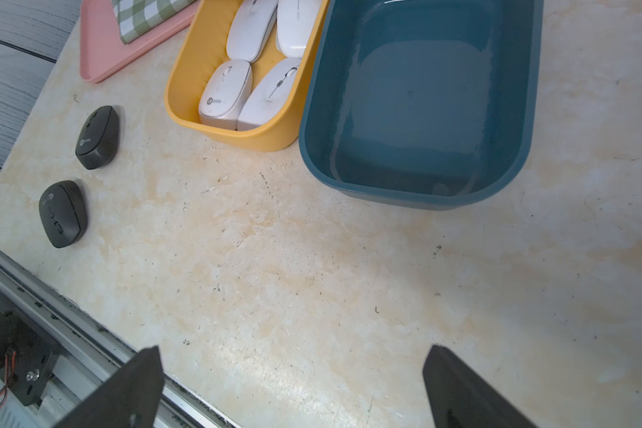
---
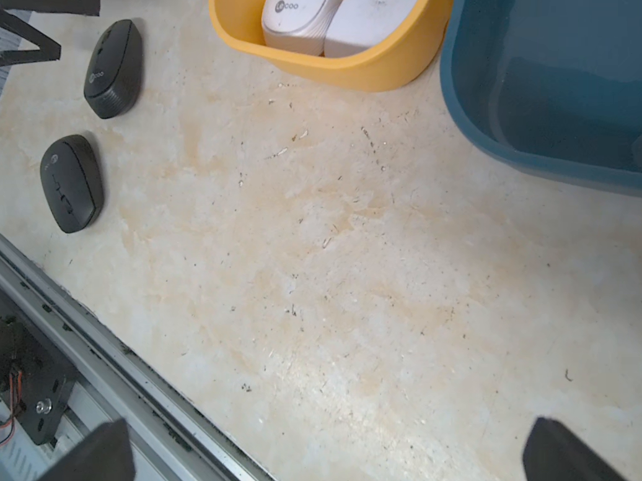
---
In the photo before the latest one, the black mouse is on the left.
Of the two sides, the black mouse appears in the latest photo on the left.
